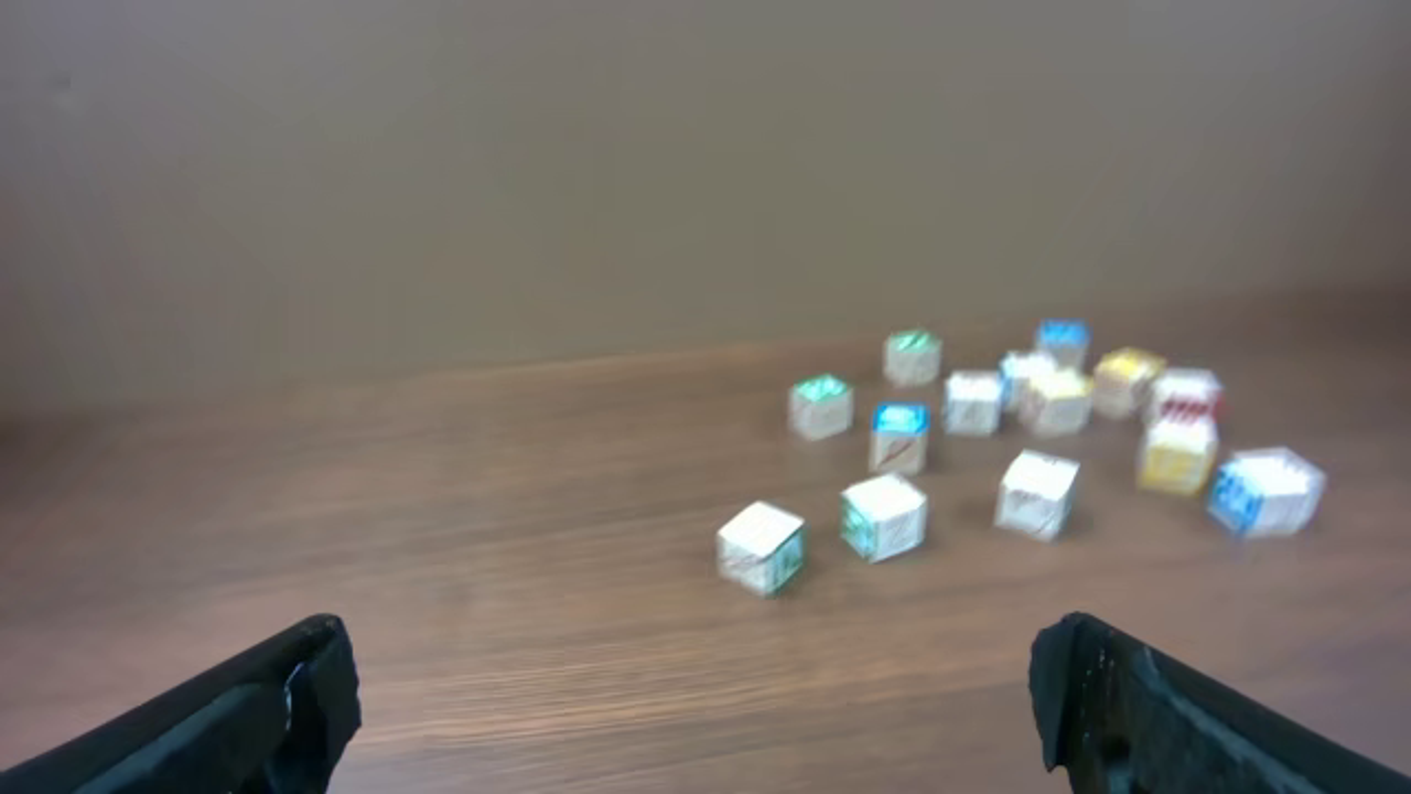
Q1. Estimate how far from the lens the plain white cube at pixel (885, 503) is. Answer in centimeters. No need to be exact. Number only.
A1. 37

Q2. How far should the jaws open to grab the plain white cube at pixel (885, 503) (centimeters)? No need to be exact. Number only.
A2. 4

